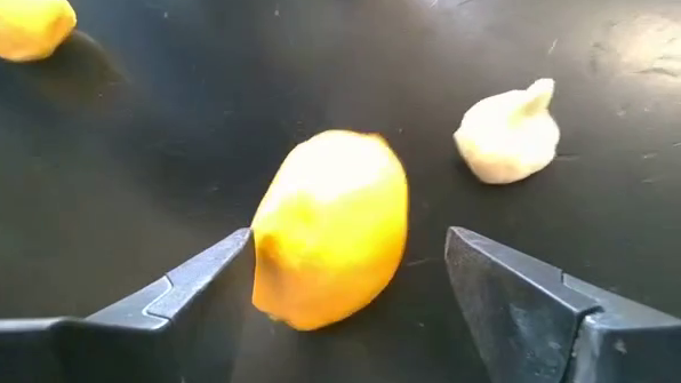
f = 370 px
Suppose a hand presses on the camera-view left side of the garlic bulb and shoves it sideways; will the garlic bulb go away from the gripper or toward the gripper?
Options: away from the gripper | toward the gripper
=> away from the gripper
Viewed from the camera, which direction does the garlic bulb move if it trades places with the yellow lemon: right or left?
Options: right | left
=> left
